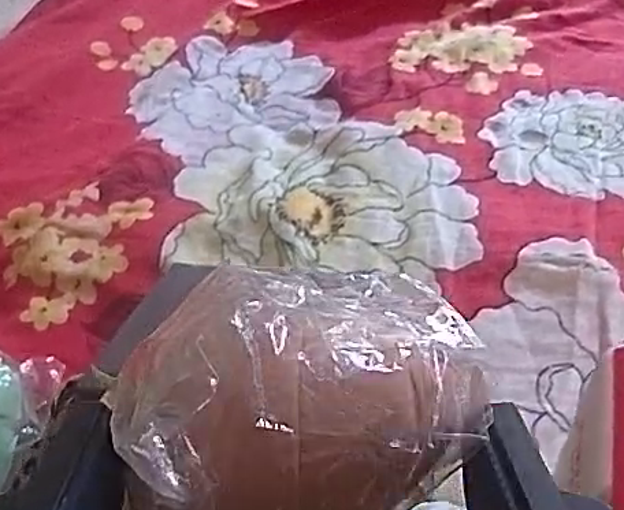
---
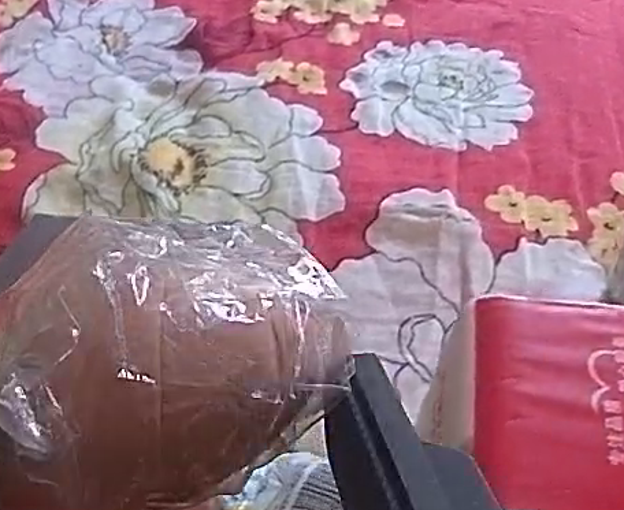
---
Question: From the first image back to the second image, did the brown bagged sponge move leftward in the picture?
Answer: yes

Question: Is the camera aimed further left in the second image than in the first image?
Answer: no

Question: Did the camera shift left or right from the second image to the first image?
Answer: left

